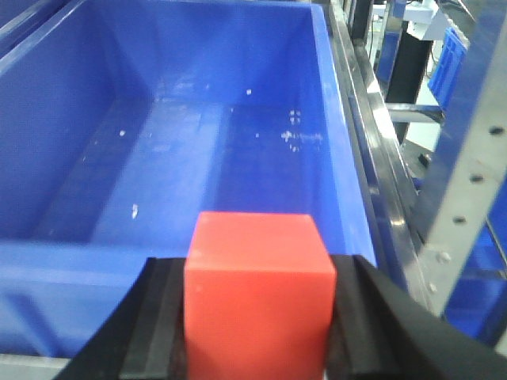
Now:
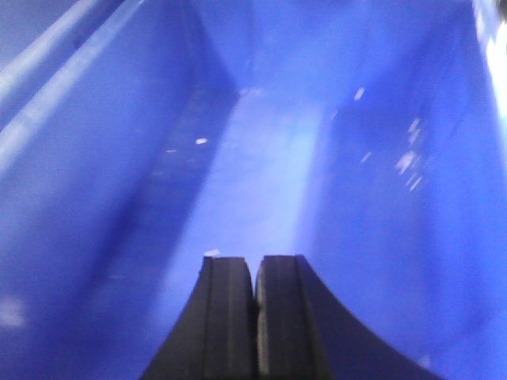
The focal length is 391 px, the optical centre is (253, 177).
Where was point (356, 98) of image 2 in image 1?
[246, 96]
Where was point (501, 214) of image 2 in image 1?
[321, 123]
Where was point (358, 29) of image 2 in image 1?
[238, 40]
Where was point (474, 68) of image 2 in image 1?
[311, 52]
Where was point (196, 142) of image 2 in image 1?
[118, 134]
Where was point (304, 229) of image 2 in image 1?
[210, 185]
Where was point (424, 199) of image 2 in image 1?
[300, 157]
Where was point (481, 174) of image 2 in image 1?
[316, 111]
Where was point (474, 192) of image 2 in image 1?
[315, 126]
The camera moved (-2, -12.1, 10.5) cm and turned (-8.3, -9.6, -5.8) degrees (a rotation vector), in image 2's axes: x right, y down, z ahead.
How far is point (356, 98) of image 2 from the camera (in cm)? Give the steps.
Same point in image 1: (246, 96)
Lens distortion: small
Corrected for the turn = (246, 96) rotated by (8.3, 9.6, 5.8) degrees = (325, 36)
Shift in y = 36 - 98 = -62 px
Pixels from centre = 36 - 177 = -141 px
Depth = (focal length × move down - pixels from centre × move ahead) / shift = (391 × (-12.1) - (-141) × 10.5) / (-62) = (-4731.1 - (-1480.5)) / (-62) = -3250.6 / (-62) = 52.4 cm
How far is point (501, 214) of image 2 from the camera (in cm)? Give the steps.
Same point in image 1: (321, 123)
Lens distortion: small
Corrected for the turn = (321, 123) rotated by (8.3, 9.6, 5.8) degrees = (403, 71)
Shift in y = 71 - 214 = -143 px
Pixels from centre = 71 - 177 = -106 px
Depth = (focal length × move down - pixels from centre × move ahead) / shift = (391 × (-12.1) - (-106) × 10.5) / (-143) = (-4731.1 - (-1113)) / (-143) = -3618.1 / (-143) = 25.3 cm
